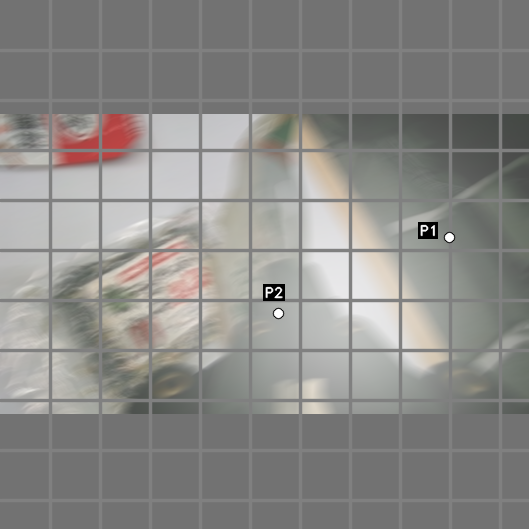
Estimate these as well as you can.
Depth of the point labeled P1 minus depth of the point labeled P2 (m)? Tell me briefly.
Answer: Estimated 1.52 metres.
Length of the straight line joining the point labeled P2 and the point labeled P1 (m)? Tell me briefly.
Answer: Estimated: 1.88 metres.
